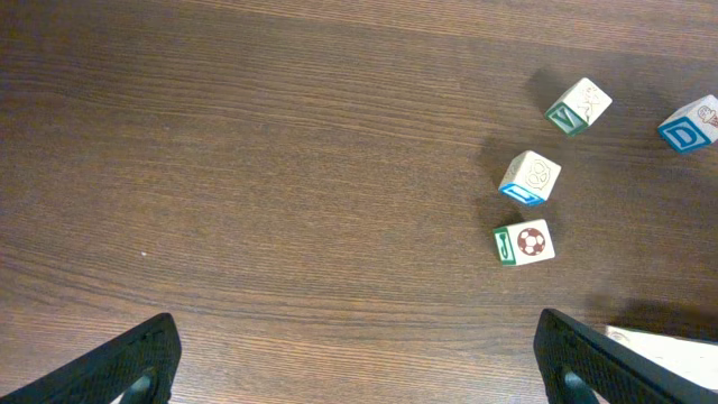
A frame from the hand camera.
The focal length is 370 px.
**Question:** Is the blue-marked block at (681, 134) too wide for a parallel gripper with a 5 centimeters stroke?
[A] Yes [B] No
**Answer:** B

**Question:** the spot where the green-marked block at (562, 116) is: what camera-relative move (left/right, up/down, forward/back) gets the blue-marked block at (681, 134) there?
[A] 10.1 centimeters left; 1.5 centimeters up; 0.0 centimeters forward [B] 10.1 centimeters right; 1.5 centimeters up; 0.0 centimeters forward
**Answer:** A

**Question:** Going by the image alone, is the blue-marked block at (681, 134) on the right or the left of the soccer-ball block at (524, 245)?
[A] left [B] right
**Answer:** B

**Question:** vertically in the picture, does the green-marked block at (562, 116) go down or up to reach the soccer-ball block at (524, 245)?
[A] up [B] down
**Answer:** B

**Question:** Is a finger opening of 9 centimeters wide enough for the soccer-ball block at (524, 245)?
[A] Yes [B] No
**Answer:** A

